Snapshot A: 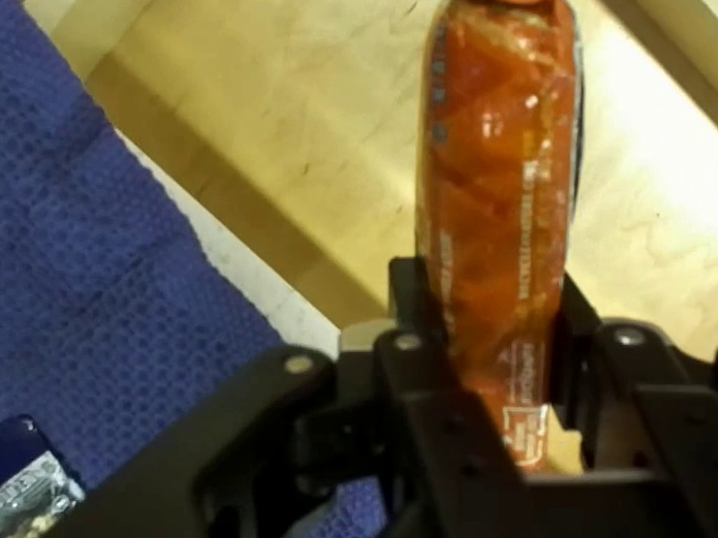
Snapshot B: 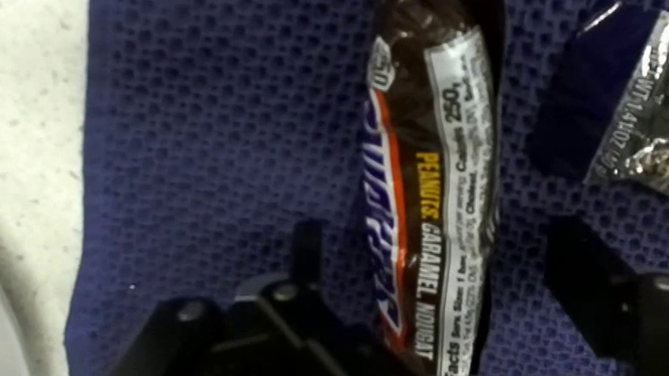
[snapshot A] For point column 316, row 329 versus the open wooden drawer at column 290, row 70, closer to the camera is point column 316, row 329.
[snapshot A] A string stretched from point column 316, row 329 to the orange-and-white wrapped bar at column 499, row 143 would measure 0.131 m.
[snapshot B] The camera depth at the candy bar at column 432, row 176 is 0.146 m.
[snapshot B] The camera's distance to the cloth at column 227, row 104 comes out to 0.160 m.
